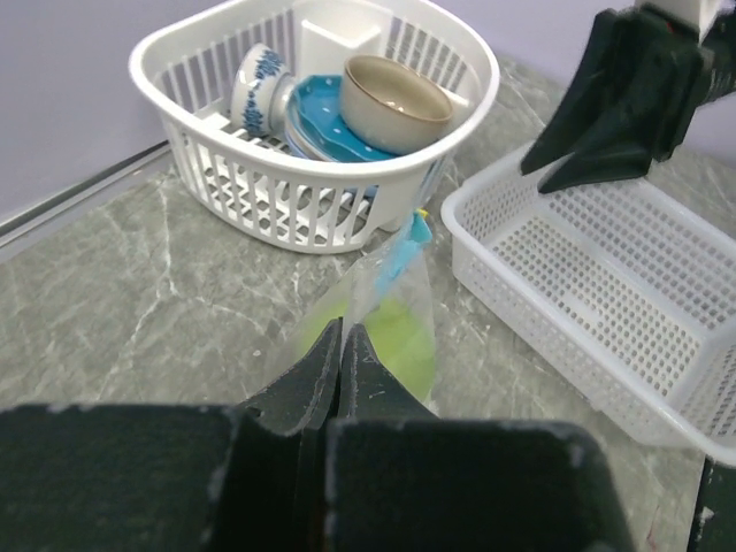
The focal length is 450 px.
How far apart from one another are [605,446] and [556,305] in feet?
0.542

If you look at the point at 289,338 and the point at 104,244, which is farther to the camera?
the point at 104,244

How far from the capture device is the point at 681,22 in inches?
11.20

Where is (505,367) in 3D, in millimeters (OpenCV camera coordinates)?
(151, 96, 488)

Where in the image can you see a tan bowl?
[397,104]

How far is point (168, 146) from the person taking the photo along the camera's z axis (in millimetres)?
609

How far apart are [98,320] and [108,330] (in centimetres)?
1.7

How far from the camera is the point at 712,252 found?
0.512 metres

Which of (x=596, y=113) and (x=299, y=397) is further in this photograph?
(x=596, y=113)

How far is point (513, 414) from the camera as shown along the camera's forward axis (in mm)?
457

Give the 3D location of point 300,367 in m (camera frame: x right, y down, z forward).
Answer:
(-0.015, 0.020, 0.102)

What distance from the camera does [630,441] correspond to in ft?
1.512

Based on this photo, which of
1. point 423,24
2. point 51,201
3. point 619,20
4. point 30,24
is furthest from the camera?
point 423,24

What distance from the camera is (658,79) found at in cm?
28.6

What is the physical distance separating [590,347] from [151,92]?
45.7 centimetres

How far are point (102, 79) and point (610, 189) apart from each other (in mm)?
606

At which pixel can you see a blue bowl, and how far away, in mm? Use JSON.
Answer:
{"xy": [328, 109], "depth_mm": 566}

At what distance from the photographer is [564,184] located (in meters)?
0.339

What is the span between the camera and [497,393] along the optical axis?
1.536 ft
